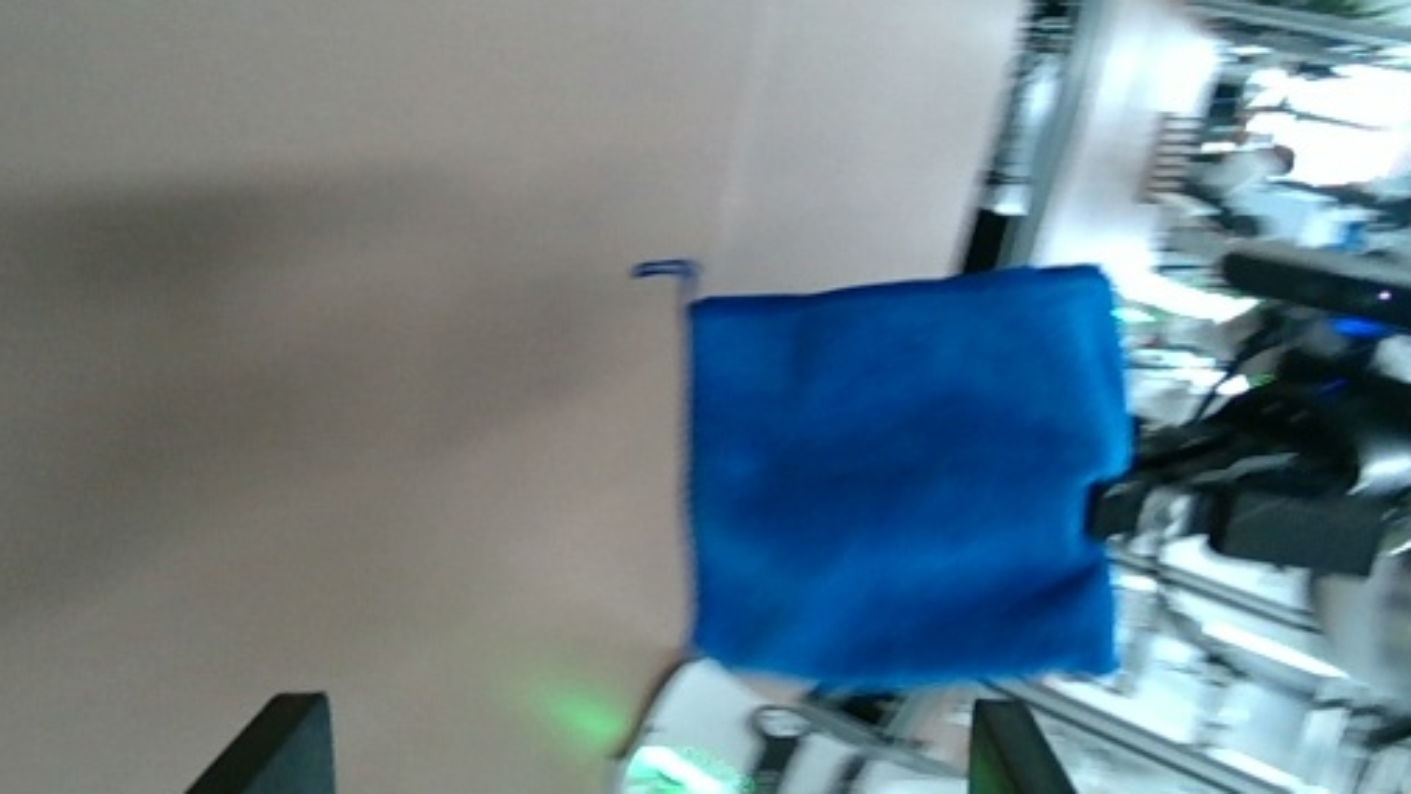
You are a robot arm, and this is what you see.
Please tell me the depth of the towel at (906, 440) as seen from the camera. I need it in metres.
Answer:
0.411 metres
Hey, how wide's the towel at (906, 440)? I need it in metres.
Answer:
0.164 metres
